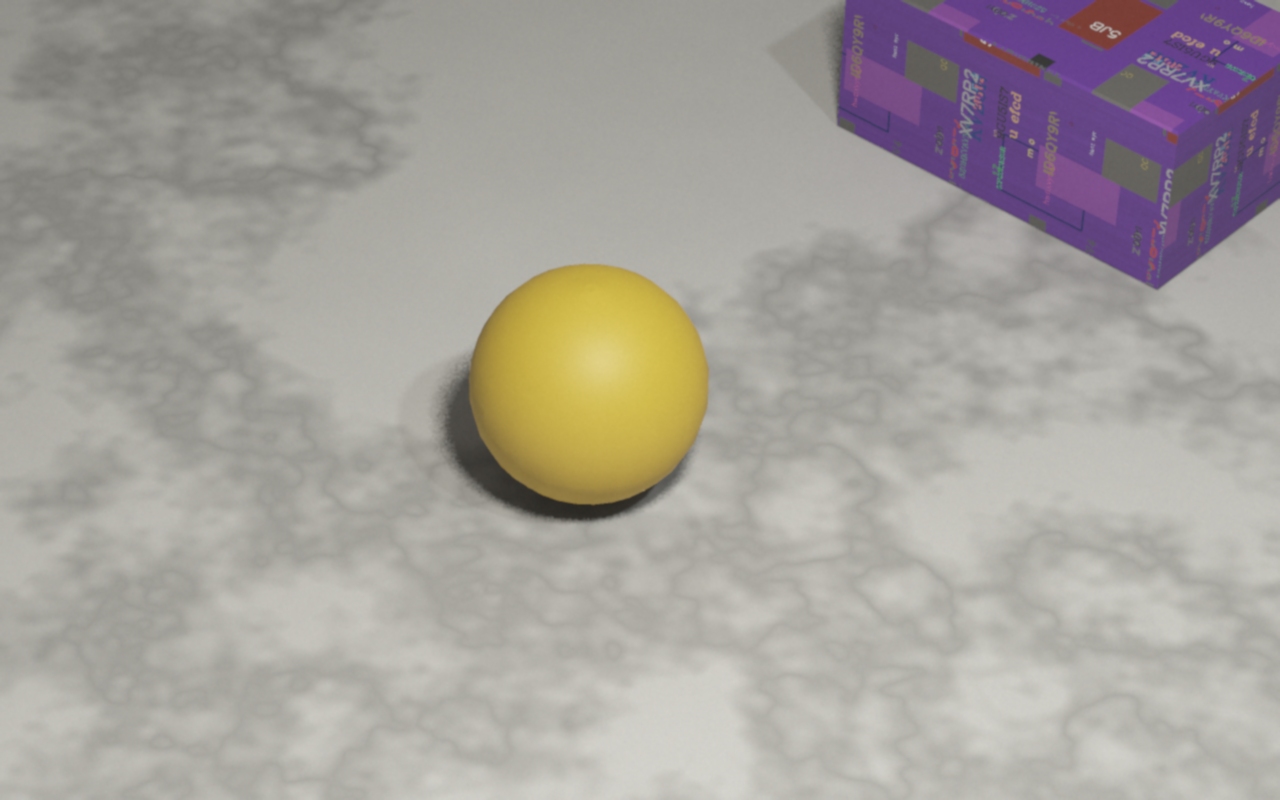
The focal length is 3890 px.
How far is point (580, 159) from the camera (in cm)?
121.9
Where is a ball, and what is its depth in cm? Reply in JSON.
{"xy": [589, 383], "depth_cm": 104.5}
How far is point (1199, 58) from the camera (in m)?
1.166
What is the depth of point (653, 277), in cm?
117.2
